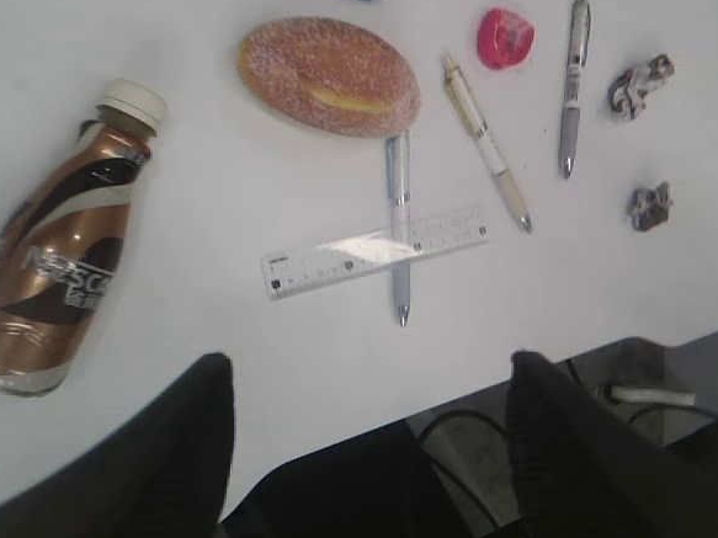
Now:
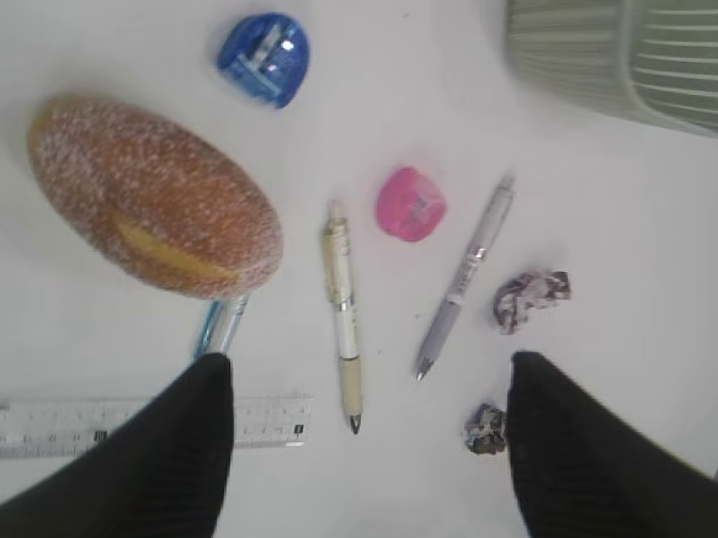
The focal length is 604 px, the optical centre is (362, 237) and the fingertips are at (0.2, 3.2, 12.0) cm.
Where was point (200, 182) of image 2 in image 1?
[349, 42]
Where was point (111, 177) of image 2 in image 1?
[297, 58]
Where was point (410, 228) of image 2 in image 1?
[511, 56]
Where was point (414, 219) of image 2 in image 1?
[512, 48]
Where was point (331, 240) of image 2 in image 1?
[453, 85]
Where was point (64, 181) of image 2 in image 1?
[272, 76]
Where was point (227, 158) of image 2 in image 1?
[360, 27]
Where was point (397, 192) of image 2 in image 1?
[490, 31]
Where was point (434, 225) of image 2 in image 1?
[529, 48]
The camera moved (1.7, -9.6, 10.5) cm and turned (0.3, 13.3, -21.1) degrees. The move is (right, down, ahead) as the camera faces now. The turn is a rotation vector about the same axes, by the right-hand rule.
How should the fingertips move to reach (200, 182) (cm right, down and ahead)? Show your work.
Same point in image 1: (349, 42)
Lens distortion: small
Without the rotation = (349, 42) rotated by (-0.3, -13.3, 21.1) degrees = (282, 25)
Parallax in y = 25 - 182 = -157 px
Pixels from centre = 25 - 237 = -212 px
Depth = (focal length · move down - pixels from centre · move ahead) / parallax = (604 · (-9.6) - (-212) · 10.5) / (-157) = (-5798.4 - (-2226)) / (-157) = -3572.4 / (-157) = 22.8 cm
Right of the camera = (x - centre x) · depth / focal length = (200 - 362) · 22.8 / 604 = -6.1 cm
Down from the camera = (y - centre y) · depth / focal length = (182 - 237) · 22.8 / 604 = -2.1 cm
From the fingertips = (right, down, depth) - fingertips = (-6.1, -2.1, 22.8) - (0.2, 3.2, 12.0) = (-6.3, -5.3, 10.8) cm
Would the fingertips close on that exact spot? no
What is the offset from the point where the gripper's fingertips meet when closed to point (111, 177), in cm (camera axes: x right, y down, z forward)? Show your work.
Same point in image 1: (297, 58)
Lens distortion: small
Without the rotation = (297, 58) rotated by (-0.3, -13.3, 21.1) degrees = (225, 16)
Parallax in y = 16 - 177 = -161 px
Pixels from centre = 16 - 237 = -221 px
Depth = (focal length · move down - pixels from centre · move ahead) / parallax = (604 · (-9.6) - (-221) · 10.5) / (-161) = (-5798.4 - (-2320.5)) / (-161) = -3477.9 / (-161) = 21.6 cm
Right of the camera = (x - centre x) · depth / focal length = (111 - 362) · 21.6 / 604 = -9.0 cm
Down from the camera = (y - centre y) · depth / focal length = (177 - 237) · 21.6 / 604 = -2.1 cm
From the fingertips = (right, down, depth) - fingertips = (-9.0, -2.1, 21.6) - (0.2, 3.2, 12.0) = (-9.2, -5.3, 9.6) cm
Would the fingertips close on that exact spot? no
